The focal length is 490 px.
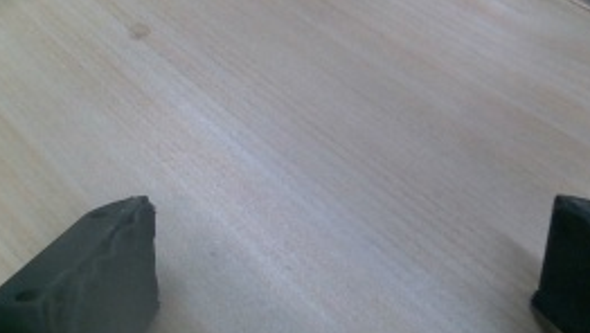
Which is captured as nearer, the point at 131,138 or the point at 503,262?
the point at 503,262

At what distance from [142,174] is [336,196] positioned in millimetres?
47

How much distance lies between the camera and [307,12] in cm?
14.6

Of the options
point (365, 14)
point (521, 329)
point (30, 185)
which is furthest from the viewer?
point (365, 14)

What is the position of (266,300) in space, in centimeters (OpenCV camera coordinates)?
(-0.6, 2.8, 10.1)

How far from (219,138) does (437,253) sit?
5.9 cm

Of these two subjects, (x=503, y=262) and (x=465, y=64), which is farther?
(x=465, y=64)

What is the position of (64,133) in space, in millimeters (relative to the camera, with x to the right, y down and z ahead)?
(-58, -8, 126)

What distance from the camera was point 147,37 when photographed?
143 millimetres

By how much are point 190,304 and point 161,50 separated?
0.243 ft

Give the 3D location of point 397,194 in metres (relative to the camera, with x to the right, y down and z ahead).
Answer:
(0.024, 0.007, 0.113)

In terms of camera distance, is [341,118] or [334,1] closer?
[341,118]

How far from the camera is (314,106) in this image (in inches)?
5.02

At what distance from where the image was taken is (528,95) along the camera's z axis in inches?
5.02

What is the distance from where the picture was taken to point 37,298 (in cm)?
6.0

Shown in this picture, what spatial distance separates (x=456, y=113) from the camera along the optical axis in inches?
4.92

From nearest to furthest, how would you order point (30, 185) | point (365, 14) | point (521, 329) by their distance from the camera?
point (521, 329) → point (30, 185) → point (365, 14)

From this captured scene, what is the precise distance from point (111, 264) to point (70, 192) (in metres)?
0.050

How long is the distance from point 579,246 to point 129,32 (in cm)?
12.6

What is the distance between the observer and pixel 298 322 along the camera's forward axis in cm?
9.8

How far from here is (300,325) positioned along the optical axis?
0.321 feet

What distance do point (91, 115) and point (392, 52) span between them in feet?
0.270

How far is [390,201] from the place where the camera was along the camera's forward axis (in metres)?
0.112
